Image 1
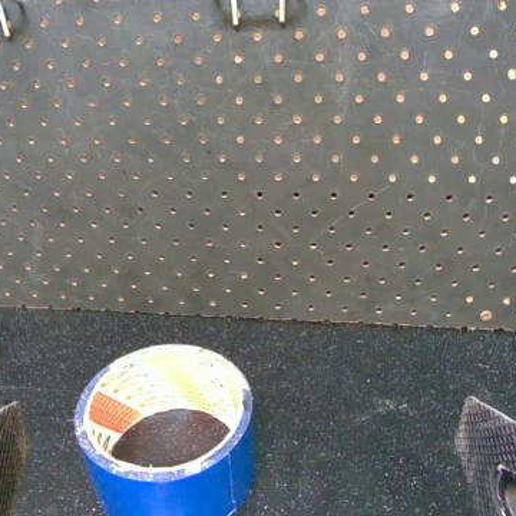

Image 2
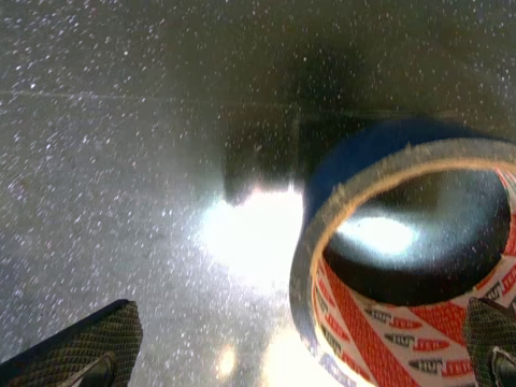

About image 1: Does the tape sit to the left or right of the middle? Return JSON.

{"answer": "left"}

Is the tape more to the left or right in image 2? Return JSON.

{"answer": "right"}

